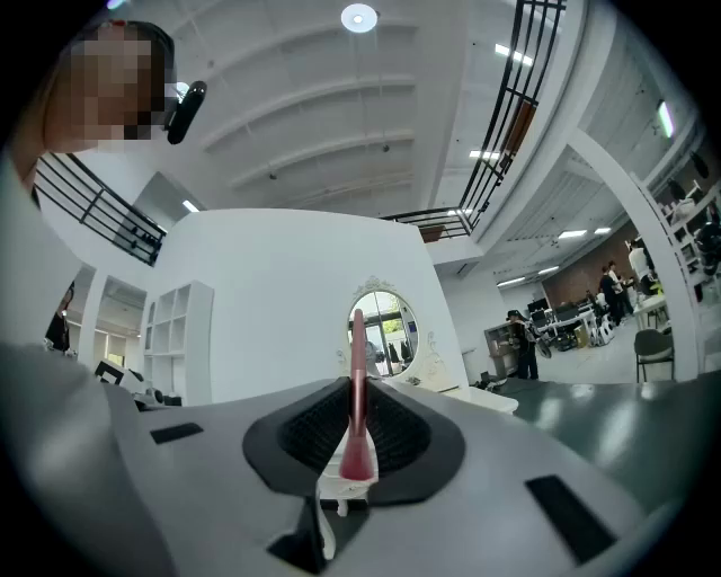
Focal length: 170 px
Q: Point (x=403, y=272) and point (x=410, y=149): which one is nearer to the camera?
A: point (x=403, y=272)
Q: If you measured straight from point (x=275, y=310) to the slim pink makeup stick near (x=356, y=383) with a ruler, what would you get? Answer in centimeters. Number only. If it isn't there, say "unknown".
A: 124.9
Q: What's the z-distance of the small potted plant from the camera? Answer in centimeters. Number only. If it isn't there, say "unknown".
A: unknown
